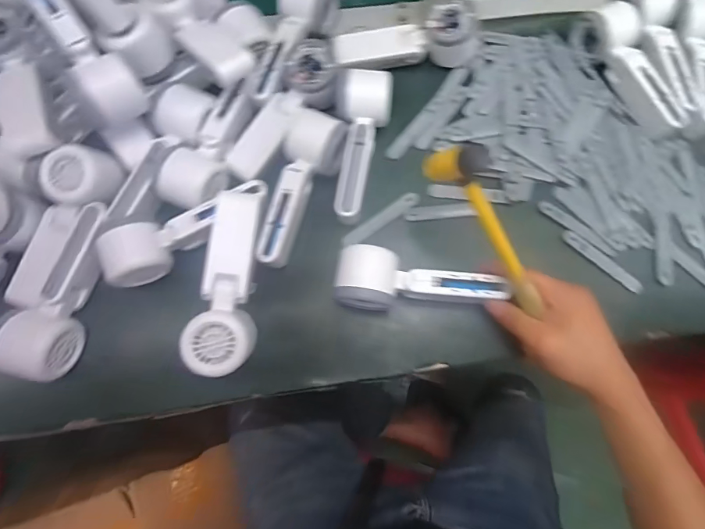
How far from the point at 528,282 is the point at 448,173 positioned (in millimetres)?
126

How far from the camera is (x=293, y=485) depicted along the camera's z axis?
0.558 meters

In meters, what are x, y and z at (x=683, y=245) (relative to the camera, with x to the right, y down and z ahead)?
(0.357, -0.020, 0.445)

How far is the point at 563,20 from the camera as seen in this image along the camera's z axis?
1.605ft

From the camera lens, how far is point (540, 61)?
48.9 centimetres

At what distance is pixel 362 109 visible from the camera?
0.451 metres

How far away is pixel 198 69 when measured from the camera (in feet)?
1.556

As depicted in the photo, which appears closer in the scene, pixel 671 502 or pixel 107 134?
pixel 671 502

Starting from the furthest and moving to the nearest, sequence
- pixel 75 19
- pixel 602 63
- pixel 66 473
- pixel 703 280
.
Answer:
pixel 66 473 → pixel 602 63 → pixel 703 280 → pixel 75 19

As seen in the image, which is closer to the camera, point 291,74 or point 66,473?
point 291,74

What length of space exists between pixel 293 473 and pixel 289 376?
0.186m

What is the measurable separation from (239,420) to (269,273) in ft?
0.993

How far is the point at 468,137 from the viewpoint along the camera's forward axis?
0.475m

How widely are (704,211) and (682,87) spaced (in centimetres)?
13.8

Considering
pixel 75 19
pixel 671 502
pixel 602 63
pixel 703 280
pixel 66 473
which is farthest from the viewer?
pixel 66 473

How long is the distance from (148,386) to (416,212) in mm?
417

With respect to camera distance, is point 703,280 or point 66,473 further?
point 66,473

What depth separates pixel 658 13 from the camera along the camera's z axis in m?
0.459

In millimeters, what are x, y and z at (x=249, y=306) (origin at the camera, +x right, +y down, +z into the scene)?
(-102, 42, 453)

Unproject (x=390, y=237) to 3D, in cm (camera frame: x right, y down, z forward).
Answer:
(4.2, -2.9, 46.4)

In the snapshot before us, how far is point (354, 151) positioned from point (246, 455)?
0.432 m

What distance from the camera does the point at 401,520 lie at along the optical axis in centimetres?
53.1

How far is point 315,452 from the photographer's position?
1.926 feet
